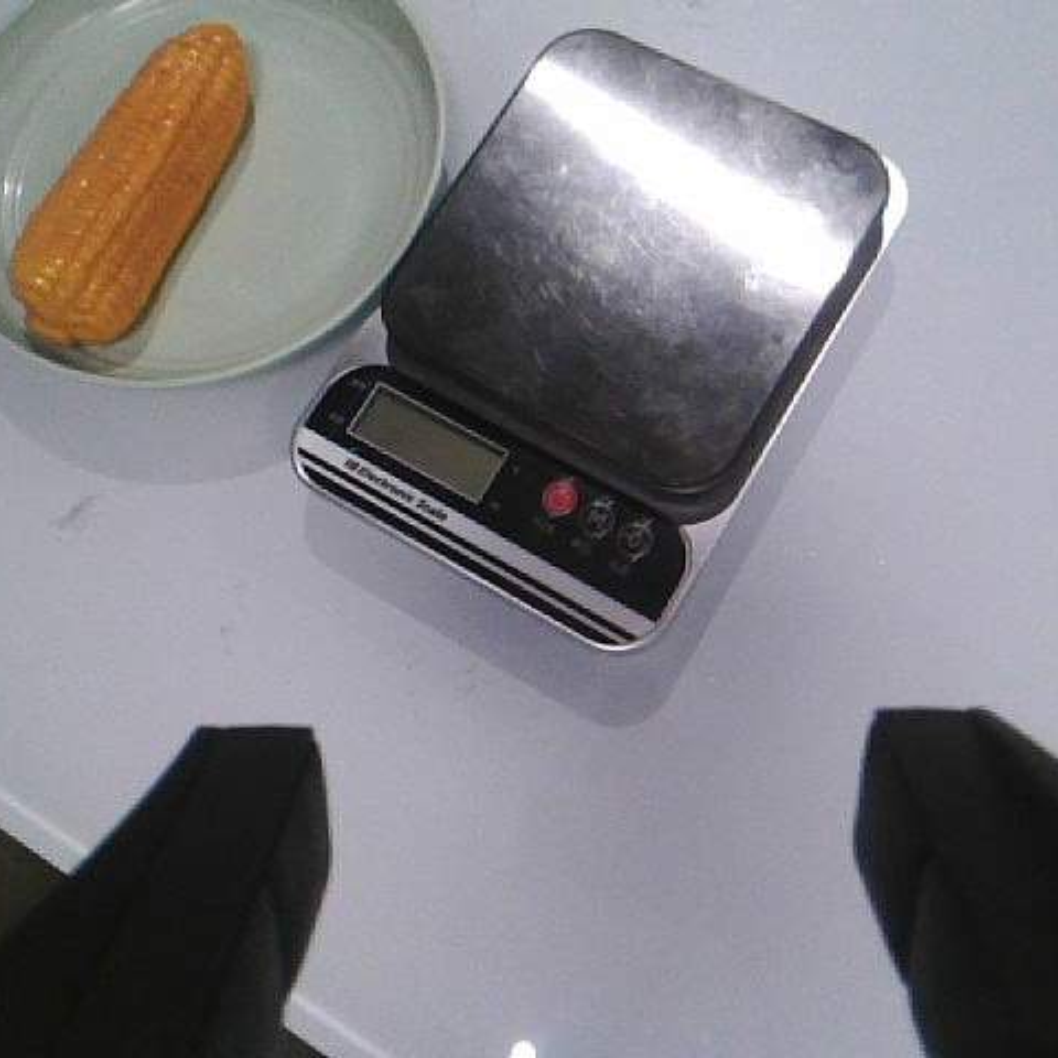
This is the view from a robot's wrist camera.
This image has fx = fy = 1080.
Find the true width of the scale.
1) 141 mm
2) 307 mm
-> 1)
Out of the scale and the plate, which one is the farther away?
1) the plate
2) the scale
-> 1)
